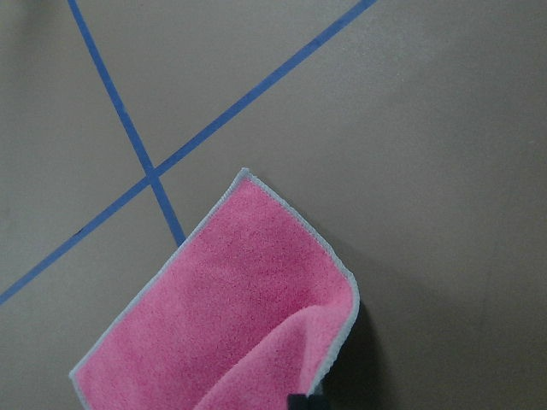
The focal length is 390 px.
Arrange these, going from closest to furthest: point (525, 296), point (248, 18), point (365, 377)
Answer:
point (525, 296), point (365, 377), point (248, 18)

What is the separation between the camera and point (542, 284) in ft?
0.74

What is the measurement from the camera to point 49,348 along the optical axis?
363 millimetres

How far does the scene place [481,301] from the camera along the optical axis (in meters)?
0.23

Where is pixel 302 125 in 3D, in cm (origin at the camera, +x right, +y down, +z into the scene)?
(2.2, -6.2, 31.1)

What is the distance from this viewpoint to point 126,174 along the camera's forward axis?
0.37m

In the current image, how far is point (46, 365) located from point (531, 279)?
1.296ft

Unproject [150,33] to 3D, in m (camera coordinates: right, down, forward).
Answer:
(-0.126, -0.175, 0.405)

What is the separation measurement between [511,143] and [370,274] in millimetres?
122

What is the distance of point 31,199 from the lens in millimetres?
422

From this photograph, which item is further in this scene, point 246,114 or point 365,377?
point 246,114

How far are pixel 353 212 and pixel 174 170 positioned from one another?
0.17 metres

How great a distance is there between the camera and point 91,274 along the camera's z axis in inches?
14.29

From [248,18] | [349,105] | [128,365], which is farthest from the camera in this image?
[248,18]

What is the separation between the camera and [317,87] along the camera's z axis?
1.027 feet

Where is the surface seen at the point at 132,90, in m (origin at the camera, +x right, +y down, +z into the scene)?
(-0.143, -0.114, 0.397)

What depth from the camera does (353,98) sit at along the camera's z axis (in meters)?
0.30

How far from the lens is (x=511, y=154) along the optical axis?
0.810 ft

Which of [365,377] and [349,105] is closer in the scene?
[365,377]

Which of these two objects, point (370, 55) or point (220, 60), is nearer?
point (370, 55)

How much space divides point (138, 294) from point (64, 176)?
0.17m

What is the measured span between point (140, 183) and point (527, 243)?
0.31 m

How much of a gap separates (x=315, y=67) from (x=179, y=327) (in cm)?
23.4
